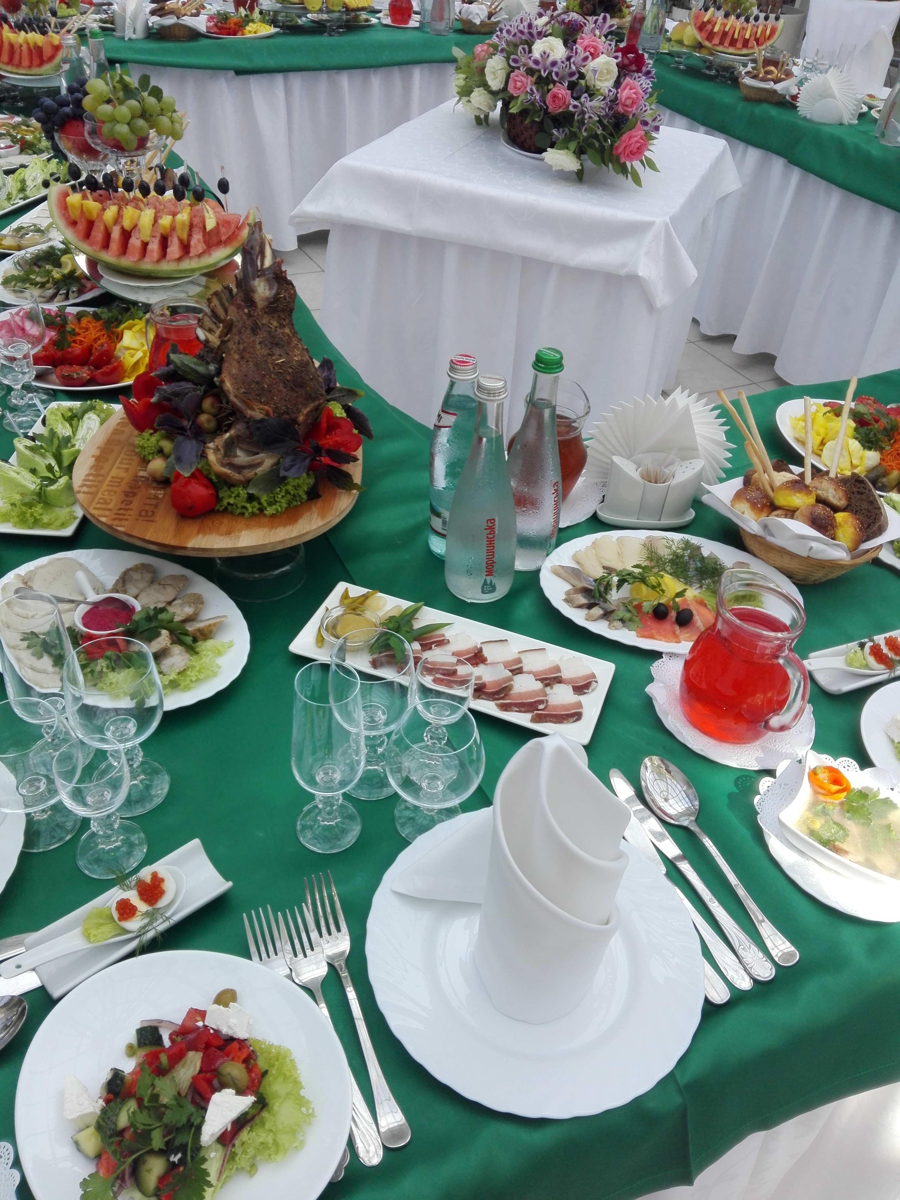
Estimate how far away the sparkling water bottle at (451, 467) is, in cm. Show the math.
Opposite edges: (468, 355), (430, 548)
True size: about 21.8 cm
Apparent size = sqrt((468 - 430)^2 + (548 - 355)^2) = 197 px
Focal length: about 930 px
Depth = focal length * true size / apparent size = 930 * 21.8 / 197 = 102.9 cm
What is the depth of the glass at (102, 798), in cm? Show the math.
Opposite edges: (76, 739), (113, 878)
True size: about 10.9 cm
Apparent size = sqrt((113 - 76)^2 + (878 - 739)^2) = 144 px
Depth = focal length * true size / apparent size = 930 * 10.9 / 144 = 70.4 cm
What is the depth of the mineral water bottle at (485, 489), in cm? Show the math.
Opposite edges: (489, 375), (477, 603)
True size: about 23.9 cm
Apparent size = sqrt((489 - 477)^2 + (603 - 375)^2) = 228 px
Depth = focal length * true size / apparent size = 930 * 23.9 / 228 = 97.5 cm
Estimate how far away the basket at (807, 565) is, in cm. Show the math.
Opposite edges: (739, 532), (881, 550)
True size: about 16.6 cm
Apparent size = sqrt((881 - 739)^2 + (550 - 532)^2) = 143 px
Depth = focal length * true size / apparent size = 930 * 16.6 / 143 = 108.0 cm
